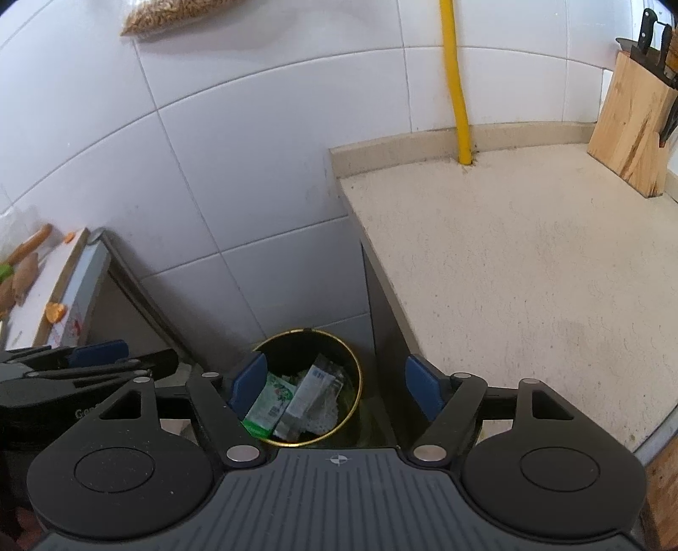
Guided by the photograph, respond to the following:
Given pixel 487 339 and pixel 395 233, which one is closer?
pixel 487 339

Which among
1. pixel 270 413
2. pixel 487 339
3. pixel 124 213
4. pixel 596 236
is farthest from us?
pixel 270 413

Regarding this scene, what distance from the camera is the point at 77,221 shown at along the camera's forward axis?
342mm

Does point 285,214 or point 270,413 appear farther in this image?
point 270,413

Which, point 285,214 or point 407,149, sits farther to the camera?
point 285,214

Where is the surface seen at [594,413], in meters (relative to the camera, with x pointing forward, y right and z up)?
(0.159, 0.188, -0.092)

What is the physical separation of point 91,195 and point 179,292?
23.0 cm

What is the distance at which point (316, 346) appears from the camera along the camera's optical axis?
59.4cm

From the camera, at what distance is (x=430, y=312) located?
0.809 feet

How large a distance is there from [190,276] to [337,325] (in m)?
0.324

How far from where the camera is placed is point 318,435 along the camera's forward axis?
1.642ft

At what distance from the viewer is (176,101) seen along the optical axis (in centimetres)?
28.8

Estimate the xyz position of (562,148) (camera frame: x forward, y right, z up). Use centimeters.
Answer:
(42.3, 41.2, 25.7)

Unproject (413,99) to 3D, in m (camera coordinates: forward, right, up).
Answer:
(0.361, 0.102, 0.257)

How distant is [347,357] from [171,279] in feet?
1.111

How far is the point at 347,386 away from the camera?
0.575m

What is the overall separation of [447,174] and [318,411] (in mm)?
423

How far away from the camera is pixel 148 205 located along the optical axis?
14.65 inches

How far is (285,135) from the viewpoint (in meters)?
0.363

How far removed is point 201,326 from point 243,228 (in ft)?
0.772

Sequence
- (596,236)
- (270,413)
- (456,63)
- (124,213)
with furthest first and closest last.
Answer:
1. (270,413)
2. (124,213)
3. (456,63)
4. (596,236)

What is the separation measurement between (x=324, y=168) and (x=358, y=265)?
0.201m

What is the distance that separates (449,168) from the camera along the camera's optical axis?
394 mm
